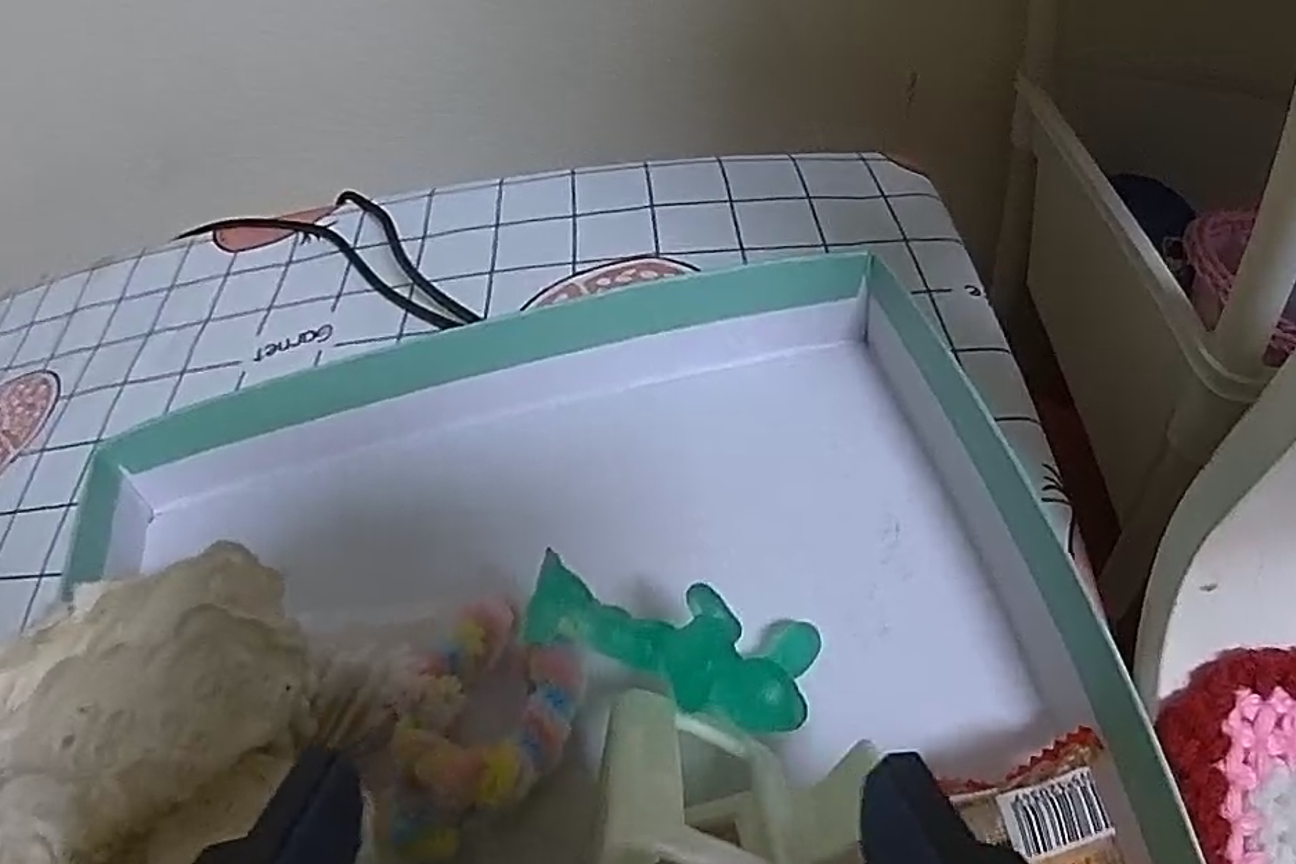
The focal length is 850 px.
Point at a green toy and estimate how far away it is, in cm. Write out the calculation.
Position in the image: (699, 658)
Edges: (533, 593), (795, 681)
Apparent span = √((795 - 533)² + (681 - 593)²) = 276 px
Physical span ≈ 4.9 cm
Depth = focal length × physical span / apparent span = 850 × 4.9 / 276 = 15.1 cm
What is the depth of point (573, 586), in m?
0.15
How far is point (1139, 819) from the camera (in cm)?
12.7
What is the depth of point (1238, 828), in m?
0.15
